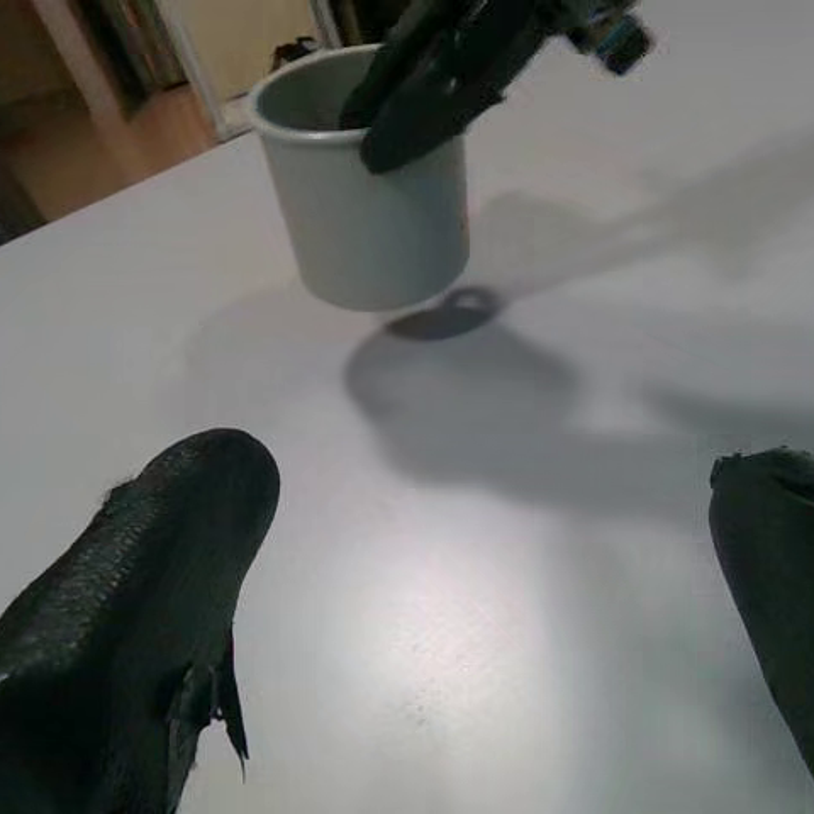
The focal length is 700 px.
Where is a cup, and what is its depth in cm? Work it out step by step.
Position in the image: (382, 245)
Edges: (280, 205), (463, 147)
Apparent size = √((463 - 280)² + (205 - 147)²) = 192 px
Physical size ≈ 8.1 cm
Depth = focal length × physical size / apparent size = 700 × 8.1 / 192 = 29.5 cm
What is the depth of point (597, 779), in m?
0.18
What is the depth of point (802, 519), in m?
0.08
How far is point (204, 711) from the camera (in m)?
0.08
